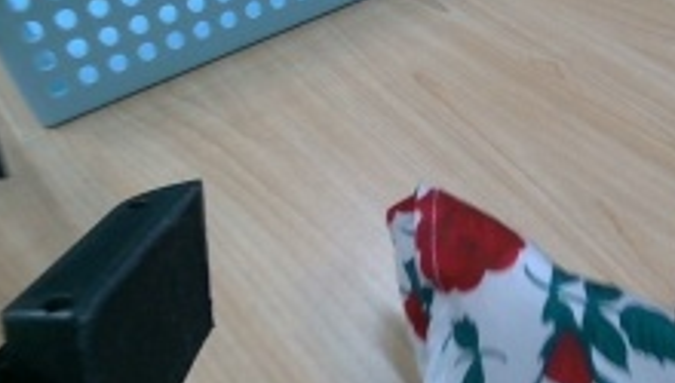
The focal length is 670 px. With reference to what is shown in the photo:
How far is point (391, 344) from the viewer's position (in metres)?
0.24

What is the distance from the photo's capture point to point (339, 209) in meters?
0.28

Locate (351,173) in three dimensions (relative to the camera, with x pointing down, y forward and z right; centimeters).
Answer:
(-0.8, 29.8, 0.7)

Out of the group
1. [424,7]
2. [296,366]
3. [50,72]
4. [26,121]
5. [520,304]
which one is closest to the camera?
[520,304]

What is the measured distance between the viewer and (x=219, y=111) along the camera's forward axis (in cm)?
33.4

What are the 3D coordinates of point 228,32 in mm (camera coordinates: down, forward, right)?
(-84, 354, -56)

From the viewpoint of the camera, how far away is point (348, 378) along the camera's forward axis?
230 mm

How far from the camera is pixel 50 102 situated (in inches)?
12.66

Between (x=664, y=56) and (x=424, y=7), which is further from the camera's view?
(x=424, y=7)

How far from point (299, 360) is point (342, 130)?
122mm

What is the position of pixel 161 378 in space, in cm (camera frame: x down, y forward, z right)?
(2.3, 8.2, -2.1)

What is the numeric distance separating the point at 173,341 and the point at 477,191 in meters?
0.22

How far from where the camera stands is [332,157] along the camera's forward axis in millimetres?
305

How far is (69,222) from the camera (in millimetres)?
289

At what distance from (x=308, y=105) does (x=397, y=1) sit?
10.6cm

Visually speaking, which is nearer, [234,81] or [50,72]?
[50,72]

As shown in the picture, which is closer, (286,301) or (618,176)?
(286,301)

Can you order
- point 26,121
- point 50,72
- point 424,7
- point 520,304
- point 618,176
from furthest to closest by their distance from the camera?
point 424,7
point 26,121
point 50,72
point 618,176
point 520,304

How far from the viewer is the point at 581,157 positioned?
0.969 ft

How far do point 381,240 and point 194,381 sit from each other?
9.0cm

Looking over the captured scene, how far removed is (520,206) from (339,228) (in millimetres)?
77

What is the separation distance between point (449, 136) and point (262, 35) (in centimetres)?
12.5

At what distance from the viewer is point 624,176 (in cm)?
28.6
